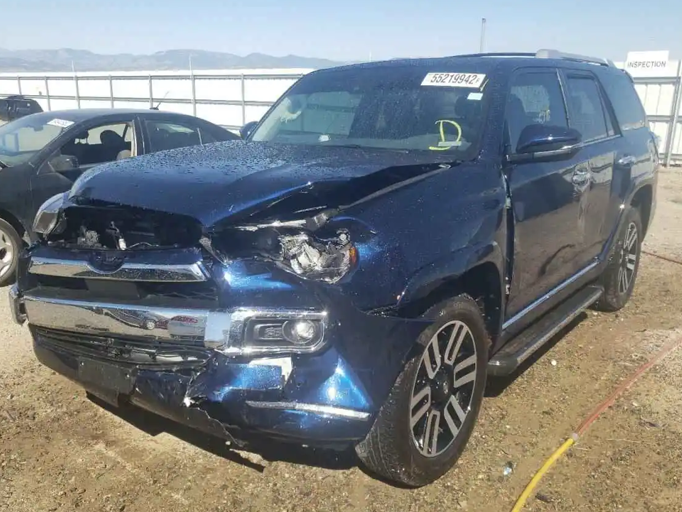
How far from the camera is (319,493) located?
9.28 feet

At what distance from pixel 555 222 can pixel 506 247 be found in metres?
0.71

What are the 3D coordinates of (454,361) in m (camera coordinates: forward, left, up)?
(2.90, -0.53, -0.50)

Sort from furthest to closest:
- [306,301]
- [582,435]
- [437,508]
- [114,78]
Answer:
1. [114,78]
2. [582,435]
3. [437,508]
4. [306,301]

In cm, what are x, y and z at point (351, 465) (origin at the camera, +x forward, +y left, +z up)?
(302, -5, -102)

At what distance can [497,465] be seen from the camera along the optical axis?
3.06 m

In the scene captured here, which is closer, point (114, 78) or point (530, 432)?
point (530, 432)

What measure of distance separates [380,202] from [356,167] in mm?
378

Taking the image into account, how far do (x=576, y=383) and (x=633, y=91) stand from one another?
2881 millimetres

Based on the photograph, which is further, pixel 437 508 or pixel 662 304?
pixel 662 304

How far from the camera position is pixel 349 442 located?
240 cm

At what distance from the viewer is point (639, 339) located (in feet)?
15.7

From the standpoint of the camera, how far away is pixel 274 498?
9.15ft

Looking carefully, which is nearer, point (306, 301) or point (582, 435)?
point (306, 301)

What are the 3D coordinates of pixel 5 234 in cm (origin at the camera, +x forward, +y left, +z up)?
(578, 311, 20)

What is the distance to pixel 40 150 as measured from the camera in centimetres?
607

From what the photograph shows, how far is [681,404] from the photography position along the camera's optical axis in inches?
145

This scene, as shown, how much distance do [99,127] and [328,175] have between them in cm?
448

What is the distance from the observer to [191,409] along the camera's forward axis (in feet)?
7.78

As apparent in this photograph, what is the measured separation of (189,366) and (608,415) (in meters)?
2.47

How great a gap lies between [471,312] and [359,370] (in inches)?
31.3

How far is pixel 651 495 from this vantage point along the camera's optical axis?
281cm

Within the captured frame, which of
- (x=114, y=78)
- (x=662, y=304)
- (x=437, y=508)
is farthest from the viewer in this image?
(x=114, y=78)
